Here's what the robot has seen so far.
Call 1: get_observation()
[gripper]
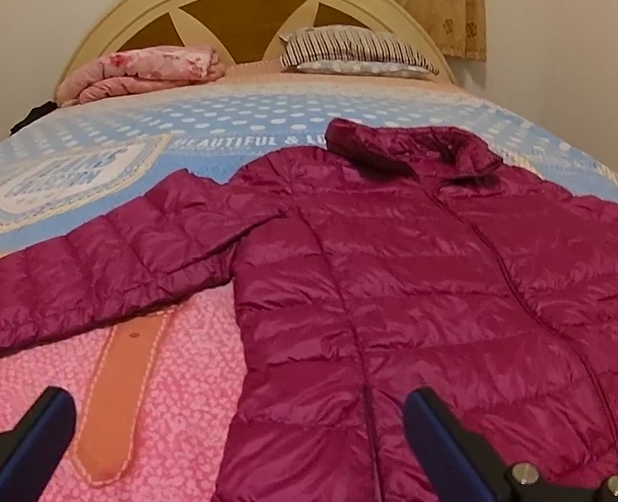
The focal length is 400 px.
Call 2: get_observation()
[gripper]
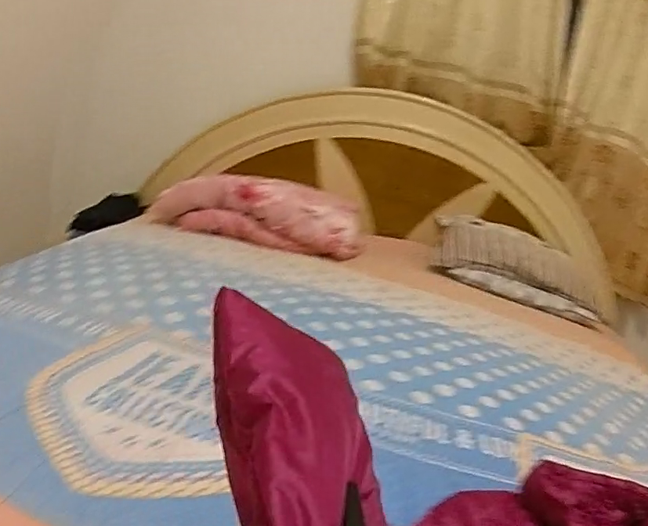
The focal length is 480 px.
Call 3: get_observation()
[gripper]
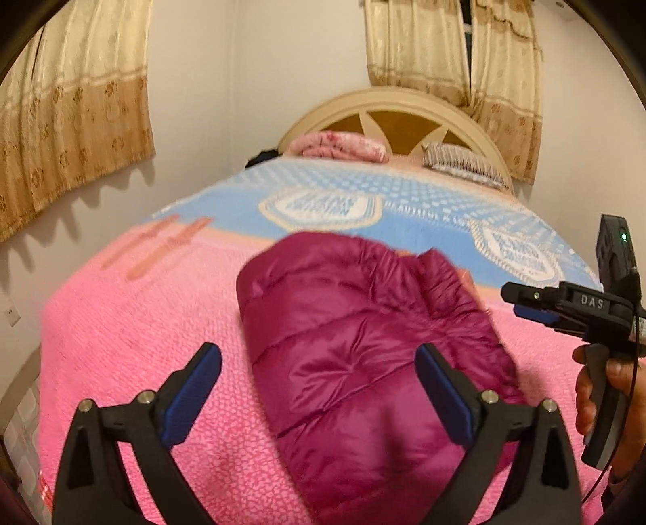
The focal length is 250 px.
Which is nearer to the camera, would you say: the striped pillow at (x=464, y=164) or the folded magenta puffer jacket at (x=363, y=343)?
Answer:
folded magenta puffer jacket
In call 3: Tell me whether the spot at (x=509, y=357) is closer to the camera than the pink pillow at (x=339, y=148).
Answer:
yes
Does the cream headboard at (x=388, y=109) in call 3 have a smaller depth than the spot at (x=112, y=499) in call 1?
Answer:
no
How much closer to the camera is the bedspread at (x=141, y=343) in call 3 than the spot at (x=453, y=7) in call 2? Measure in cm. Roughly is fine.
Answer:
129
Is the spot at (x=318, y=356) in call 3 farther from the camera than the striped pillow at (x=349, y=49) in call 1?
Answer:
no
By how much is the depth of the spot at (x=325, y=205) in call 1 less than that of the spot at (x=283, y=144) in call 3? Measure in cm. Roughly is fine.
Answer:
138
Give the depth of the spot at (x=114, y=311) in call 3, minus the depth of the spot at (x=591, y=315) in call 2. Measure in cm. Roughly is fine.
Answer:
-104
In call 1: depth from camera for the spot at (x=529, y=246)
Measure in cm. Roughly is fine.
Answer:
32
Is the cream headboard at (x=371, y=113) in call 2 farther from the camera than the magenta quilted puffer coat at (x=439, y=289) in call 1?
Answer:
yes
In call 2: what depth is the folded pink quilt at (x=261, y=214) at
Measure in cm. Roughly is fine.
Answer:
120
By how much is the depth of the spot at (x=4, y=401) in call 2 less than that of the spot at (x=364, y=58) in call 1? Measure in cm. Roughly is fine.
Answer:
94
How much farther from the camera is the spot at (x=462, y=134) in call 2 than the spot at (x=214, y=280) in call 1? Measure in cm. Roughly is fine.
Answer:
129
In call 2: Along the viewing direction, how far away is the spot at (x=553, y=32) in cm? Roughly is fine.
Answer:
145
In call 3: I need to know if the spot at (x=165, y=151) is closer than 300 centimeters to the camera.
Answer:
yes
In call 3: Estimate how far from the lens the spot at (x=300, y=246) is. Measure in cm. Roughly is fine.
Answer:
26
